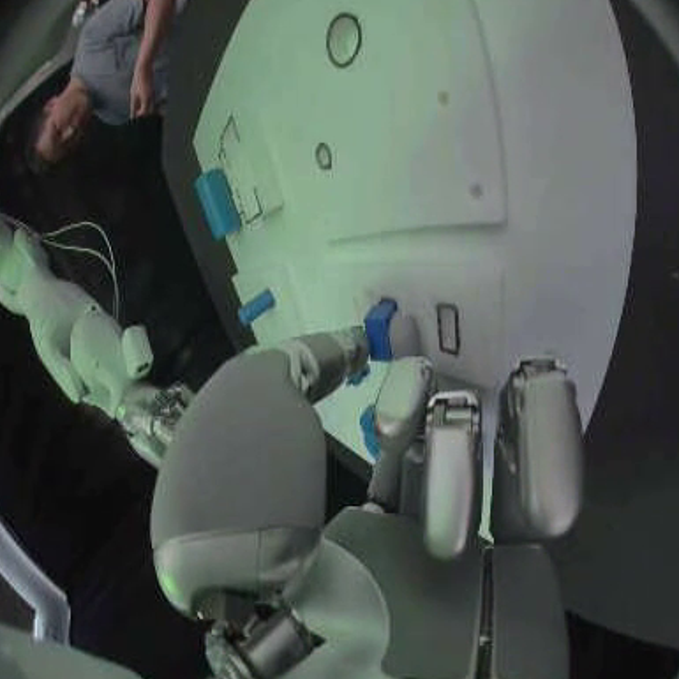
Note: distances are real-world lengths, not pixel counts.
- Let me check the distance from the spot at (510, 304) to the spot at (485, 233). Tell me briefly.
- Approximately 0.028 meters.
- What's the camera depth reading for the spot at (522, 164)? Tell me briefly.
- 0.067 meters or so.
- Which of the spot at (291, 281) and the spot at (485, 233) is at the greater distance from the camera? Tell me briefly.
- The spot at (291, 281), I'd say.
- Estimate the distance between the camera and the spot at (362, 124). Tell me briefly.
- It's 0.101 meters away.
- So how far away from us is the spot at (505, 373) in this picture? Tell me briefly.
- About 0.104 meters from the camera.
